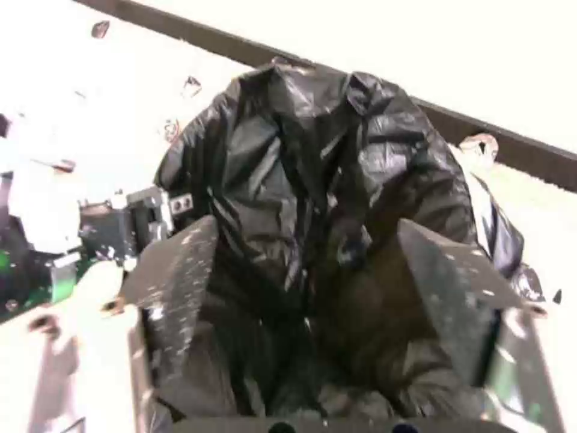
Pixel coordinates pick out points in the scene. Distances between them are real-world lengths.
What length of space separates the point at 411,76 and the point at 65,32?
0.950 m

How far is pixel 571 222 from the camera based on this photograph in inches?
19.11

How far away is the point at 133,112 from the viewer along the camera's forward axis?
2.288 ft

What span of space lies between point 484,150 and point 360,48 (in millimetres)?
271

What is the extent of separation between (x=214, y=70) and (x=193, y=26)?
104mm

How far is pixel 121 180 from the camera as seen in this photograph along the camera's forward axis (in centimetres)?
62.8

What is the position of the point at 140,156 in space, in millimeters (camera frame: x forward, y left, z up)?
(645, 329, 103)

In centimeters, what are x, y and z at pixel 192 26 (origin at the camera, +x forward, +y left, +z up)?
(72.3, 24.0, 35.8)

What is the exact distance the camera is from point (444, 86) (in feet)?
1.694

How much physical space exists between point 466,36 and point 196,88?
0.551 metres

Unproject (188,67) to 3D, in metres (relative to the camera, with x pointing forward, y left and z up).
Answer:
(0.727, 0.250, 0.282)

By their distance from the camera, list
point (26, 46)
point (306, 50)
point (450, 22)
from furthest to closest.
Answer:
point (26, 46)
point (306, 50)
point (450, 22)

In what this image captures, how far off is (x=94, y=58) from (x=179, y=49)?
24.3cm

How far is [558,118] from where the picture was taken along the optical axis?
1.500 ft

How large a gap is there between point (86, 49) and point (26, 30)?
237 mm

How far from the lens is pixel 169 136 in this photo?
25.52 inches

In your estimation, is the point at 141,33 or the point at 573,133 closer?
the point at 573,133

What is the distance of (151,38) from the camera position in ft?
2.576

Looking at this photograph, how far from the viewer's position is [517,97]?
18.38 inches

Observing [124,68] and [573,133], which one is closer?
[573,133]

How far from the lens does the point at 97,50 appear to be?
2.605ft

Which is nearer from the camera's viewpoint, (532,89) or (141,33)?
(532,89)

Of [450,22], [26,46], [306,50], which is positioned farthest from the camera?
[26,46]
